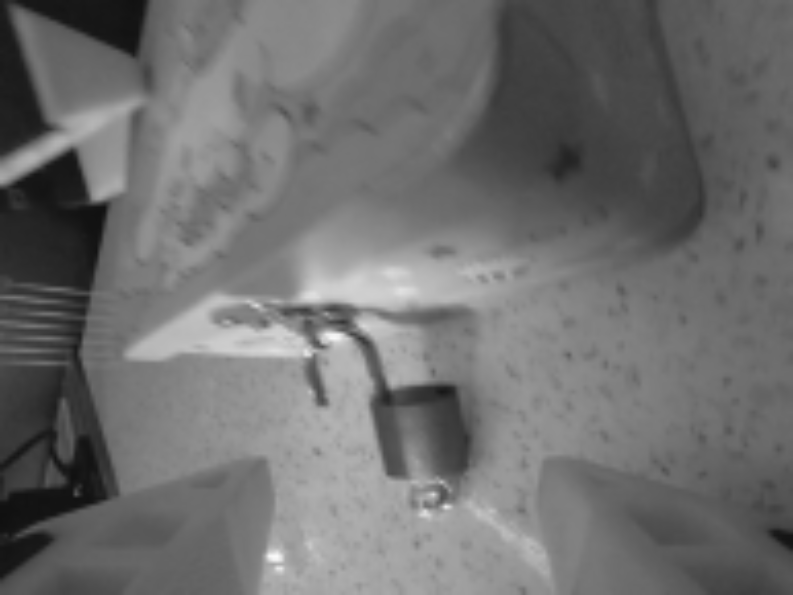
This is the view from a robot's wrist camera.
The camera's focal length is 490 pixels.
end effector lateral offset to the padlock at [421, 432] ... right 5 millimeters
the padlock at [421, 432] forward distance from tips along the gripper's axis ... 32 millimeters
